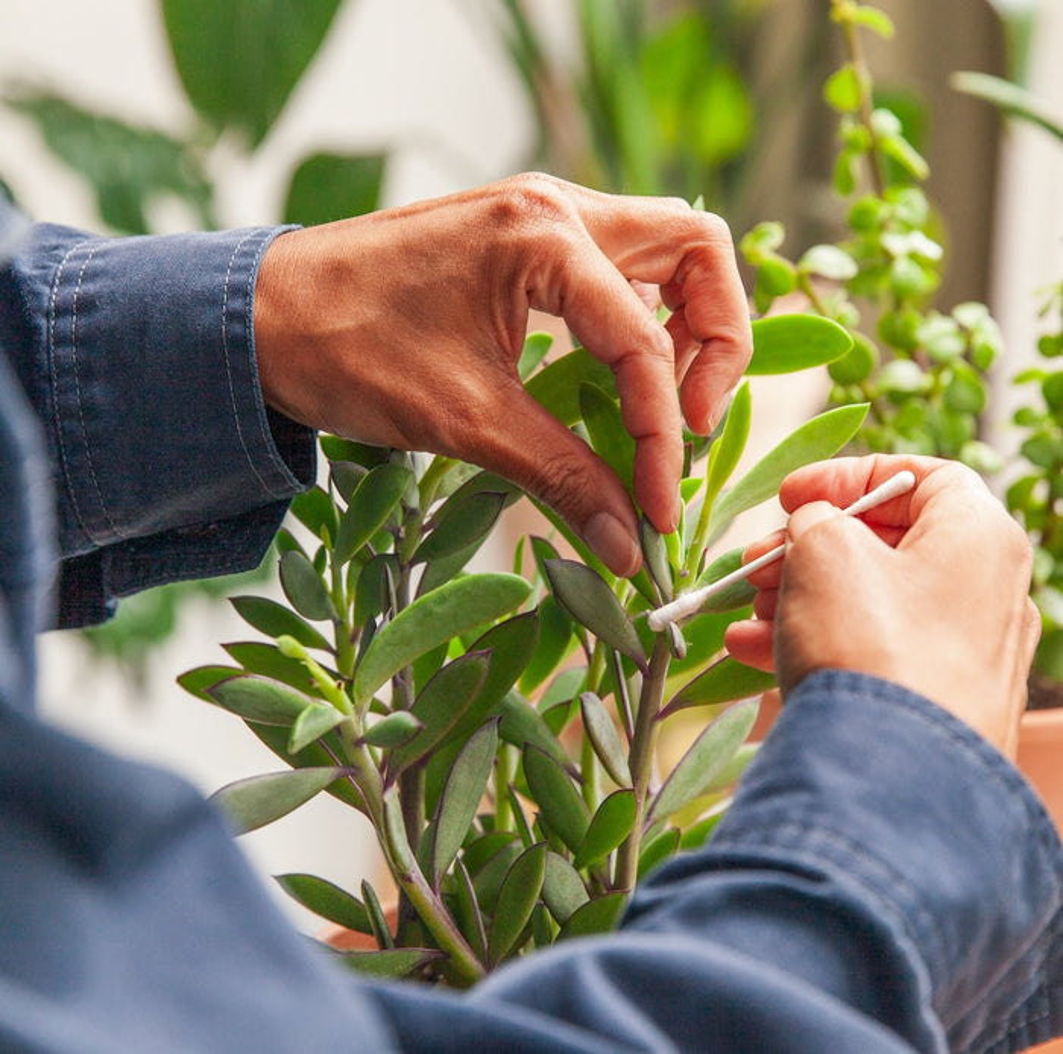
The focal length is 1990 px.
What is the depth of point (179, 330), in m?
0.539
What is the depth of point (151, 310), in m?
0.542
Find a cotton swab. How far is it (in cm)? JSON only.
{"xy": [775, 555], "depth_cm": 46.5}
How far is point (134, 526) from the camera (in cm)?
56.1
